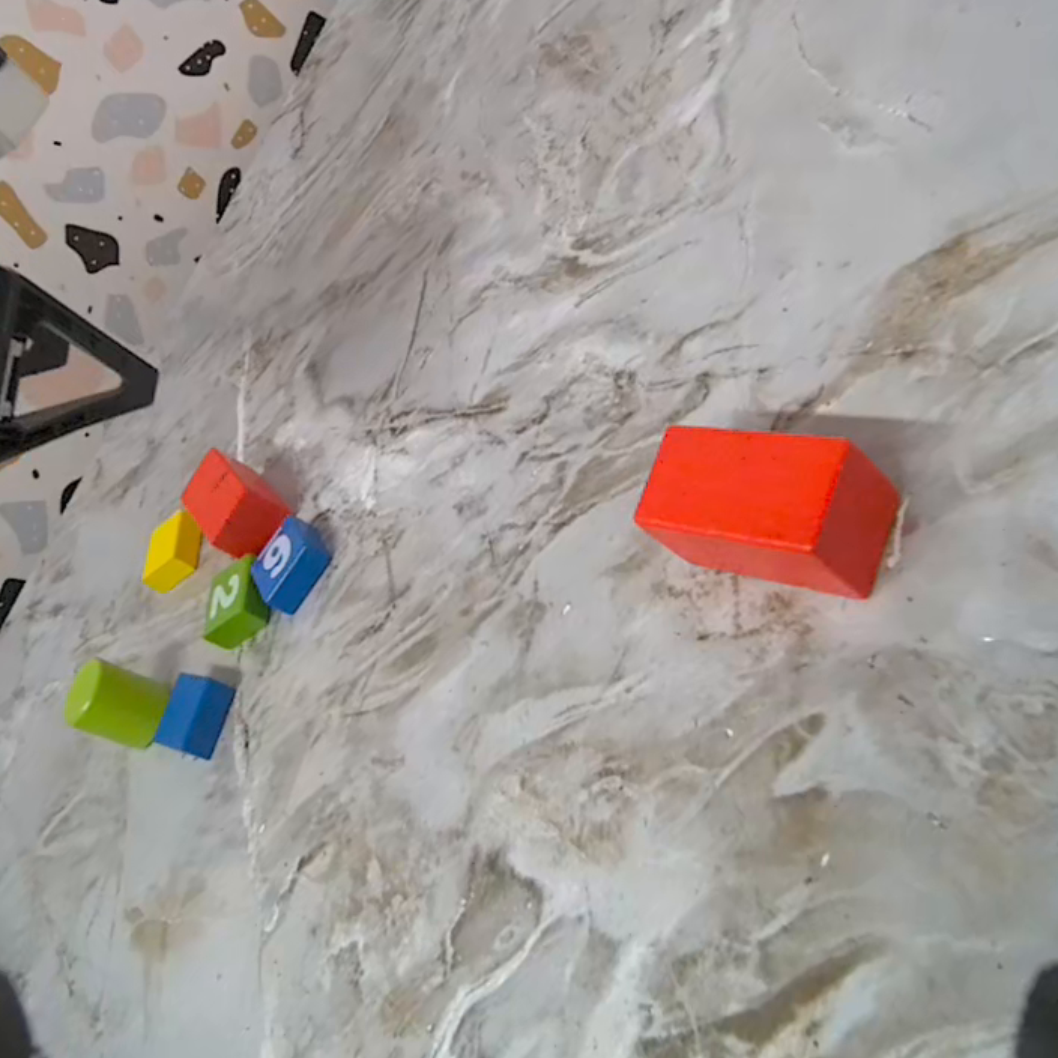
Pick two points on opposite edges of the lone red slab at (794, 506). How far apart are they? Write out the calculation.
True span ≈ 6.6 cm
Edges: (649, 474), (898, 529)
Span in the image = √((898 − 649)² + (529 − 474)²) = 255 px
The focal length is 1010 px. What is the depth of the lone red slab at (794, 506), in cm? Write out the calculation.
Distance from the camera = focal length × true span / span in the image = 1010 × 6.6 / 255 = 26.1 cm
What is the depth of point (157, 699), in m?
0.465
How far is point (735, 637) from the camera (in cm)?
27.6
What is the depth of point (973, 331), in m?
0.268
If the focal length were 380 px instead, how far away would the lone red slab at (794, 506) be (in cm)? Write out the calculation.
Distance from the camera = focal length × true span / span in the image = 380 × 6.6 / 255 = 9.8 cm
